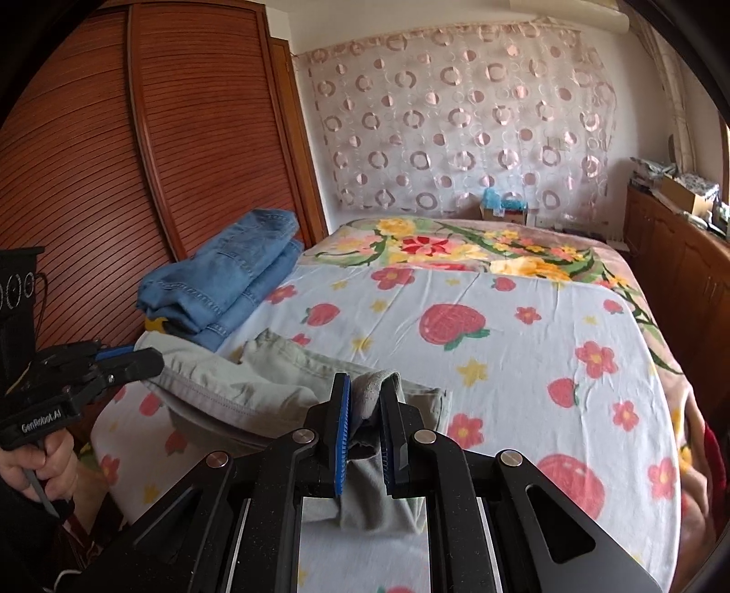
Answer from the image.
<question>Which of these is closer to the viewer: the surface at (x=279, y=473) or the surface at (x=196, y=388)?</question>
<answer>surface at (x=279, y=473)</answer>
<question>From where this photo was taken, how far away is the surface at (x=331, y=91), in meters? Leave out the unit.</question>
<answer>1.738</answer>
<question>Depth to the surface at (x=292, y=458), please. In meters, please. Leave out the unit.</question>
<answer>0.068</answer>
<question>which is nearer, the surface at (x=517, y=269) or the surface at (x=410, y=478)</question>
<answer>surface at (x=410, y=478)</answer>
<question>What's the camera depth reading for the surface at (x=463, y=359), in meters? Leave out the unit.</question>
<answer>0.290</answer>
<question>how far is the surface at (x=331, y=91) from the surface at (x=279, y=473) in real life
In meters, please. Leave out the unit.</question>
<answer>2.463</answer>
